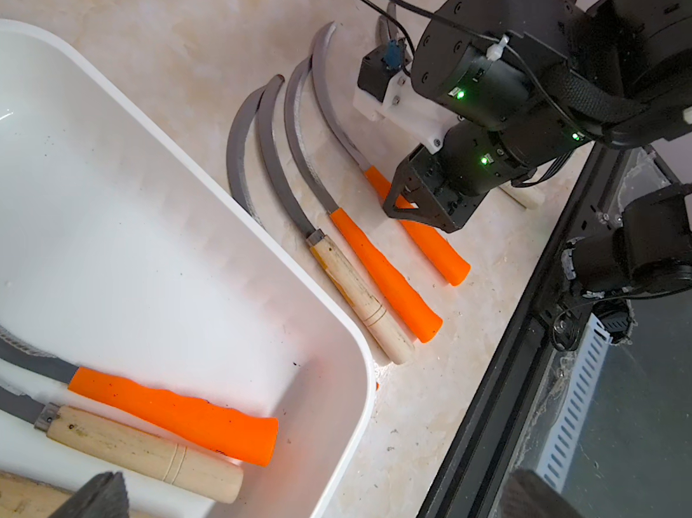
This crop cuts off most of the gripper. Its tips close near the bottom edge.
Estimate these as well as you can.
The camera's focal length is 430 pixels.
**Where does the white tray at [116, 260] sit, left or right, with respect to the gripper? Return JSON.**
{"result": "left"}

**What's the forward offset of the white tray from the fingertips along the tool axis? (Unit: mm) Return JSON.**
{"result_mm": 221}

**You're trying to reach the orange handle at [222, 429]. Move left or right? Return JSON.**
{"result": "left"}

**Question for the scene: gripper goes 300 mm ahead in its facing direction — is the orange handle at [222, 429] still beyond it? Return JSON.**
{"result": false}

